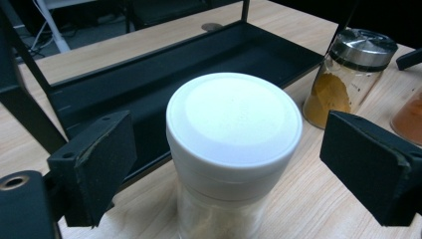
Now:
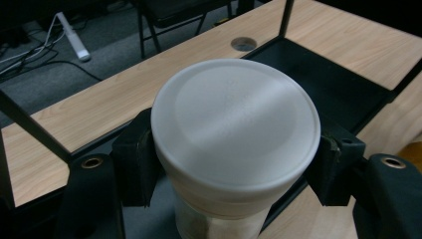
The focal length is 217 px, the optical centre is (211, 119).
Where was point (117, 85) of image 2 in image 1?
[99, 49]
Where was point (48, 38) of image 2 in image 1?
[35, 43]
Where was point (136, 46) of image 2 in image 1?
hidden
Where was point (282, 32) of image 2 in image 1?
[243, 17]
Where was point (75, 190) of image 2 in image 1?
on the gripper
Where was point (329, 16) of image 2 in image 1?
[287, 13]
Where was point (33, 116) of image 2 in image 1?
[17, 67]
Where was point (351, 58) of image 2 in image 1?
[299, 39]
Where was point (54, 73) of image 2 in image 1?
hidden
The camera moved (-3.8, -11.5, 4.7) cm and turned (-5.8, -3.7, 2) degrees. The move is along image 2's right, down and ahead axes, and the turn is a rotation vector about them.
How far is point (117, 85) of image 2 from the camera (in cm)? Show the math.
In image 1: (99, 49)
Lens distortion: small
Corrected for the turn = (99, 49) rotated by (5.8, 3.7, -2) degrees = (110, 30)
Disparity in y = 30 - 85 = -55 px
Pixels from centre = 30 - 119 = -89 px
Depth = (focal length * move down - pixels from centre * move ahead) / disparity = (217 * (-11.5) - (-89) * 4.7) / (-55) = (-2495.5 - (-418.3)) / (-55) = -2077.2 / (-55) = 37.8 cm
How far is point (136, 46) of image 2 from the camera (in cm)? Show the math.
In image 1: hidden, so can't triangulate
Depth by eye: about 189.2 cm
